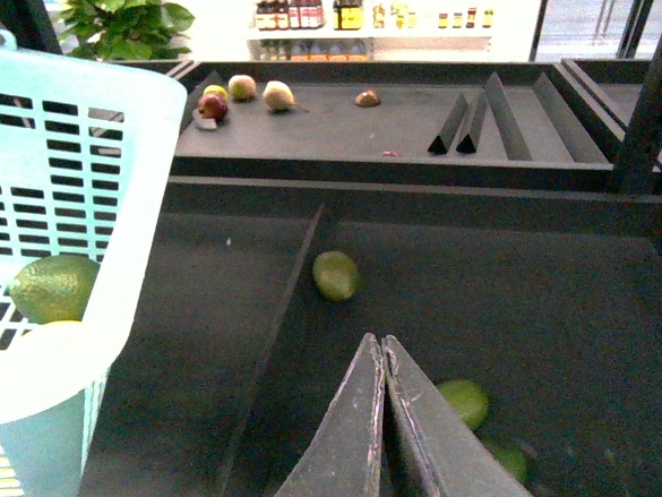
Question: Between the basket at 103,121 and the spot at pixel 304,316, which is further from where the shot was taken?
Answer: the spot at pixel 304,316

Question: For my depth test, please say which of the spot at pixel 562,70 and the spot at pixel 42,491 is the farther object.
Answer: the spot at pixel 562,70

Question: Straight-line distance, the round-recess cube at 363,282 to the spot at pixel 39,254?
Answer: I can't tell, because I don't see any round-recess cube.

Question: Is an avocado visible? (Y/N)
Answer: Y

